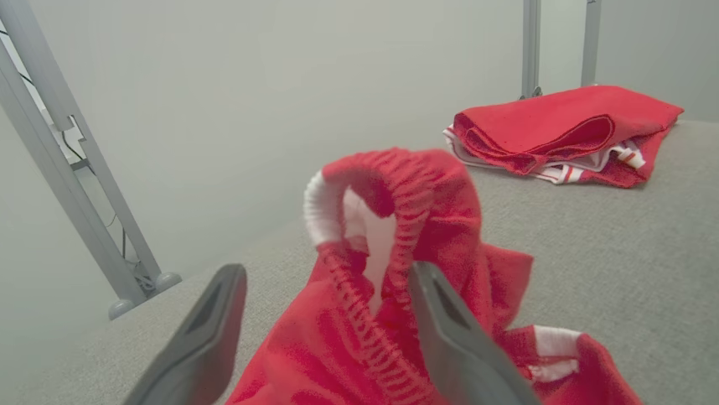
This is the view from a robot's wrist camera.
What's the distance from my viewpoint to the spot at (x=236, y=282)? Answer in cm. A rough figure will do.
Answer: 9 centimeters, roughly.
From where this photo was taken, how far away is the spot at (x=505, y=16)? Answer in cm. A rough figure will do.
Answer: Maybe 97 centimeters.
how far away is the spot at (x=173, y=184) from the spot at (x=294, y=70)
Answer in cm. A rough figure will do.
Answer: My estimate is 27 centimeters.
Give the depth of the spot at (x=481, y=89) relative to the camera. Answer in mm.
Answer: Roughly 984 millimeters.
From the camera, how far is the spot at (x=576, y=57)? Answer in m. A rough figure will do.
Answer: 0.97 meters from the camera.
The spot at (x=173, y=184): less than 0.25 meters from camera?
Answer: Nope.
